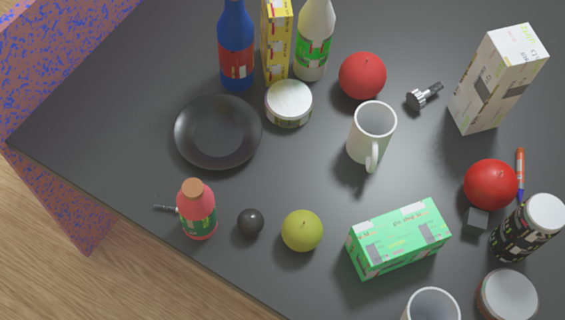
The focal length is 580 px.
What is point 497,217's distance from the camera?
0.948 metres

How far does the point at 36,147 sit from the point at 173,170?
23.2cm

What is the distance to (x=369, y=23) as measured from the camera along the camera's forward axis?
1.123 m

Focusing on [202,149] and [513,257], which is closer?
[513,257]

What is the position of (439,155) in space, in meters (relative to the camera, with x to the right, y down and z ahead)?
(0.269, -0.009, 0.996)

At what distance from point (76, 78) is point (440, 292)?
2.316ft

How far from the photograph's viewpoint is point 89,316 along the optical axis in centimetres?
143.6

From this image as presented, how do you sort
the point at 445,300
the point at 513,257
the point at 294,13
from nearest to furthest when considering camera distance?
the point at 445,300
the point at 513,257
the point at 294,13

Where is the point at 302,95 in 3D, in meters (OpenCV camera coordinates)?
(0.034, -0.111, 0.996)

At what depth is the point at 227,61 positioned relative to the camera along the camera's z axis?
96.0 cm

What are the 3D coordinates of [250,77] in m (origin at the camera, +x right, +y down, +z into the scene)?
(-0.056, -0.145, 1.015)

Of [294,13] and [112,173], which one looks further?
[294,13]

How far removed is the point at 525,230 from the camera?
2.659 feet

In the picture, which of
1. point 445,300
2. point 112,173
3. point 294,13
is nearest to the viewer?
point 445,300

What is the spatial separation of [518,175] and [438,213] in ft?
0.674

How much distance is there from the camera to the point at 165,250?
1.524 meters

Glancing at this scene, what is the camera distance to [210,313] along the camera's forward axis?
57.26 inches

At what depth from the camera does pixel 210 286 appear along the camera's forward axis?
1486 millimetres

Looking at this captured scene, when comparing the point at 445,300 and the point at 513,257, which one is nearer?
the point at 445,300

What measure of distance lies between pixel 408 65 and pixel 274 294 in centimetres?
49.6

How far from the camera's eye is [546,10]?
116.1cm

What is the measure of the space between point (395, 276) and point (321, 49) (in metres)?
0.388

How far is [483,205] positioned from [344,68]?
0.321 m
